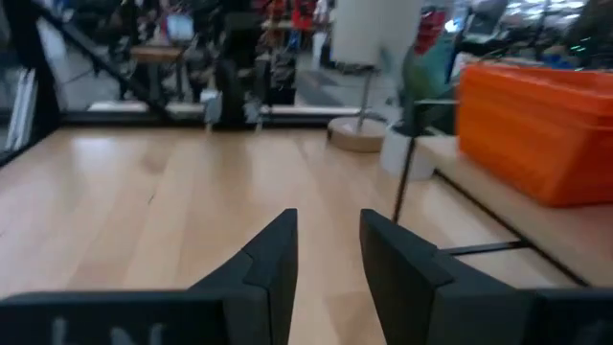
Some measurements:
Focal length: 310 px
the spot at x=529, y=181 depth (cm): 20.4
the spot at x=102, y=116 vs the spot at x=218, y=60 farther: spot at x=102, y=116
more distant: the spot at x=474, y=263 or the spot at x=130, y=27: spot at x=130, y=27
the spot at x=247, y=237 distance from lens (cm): 37.6
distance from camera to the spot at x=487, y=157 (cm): 23.6
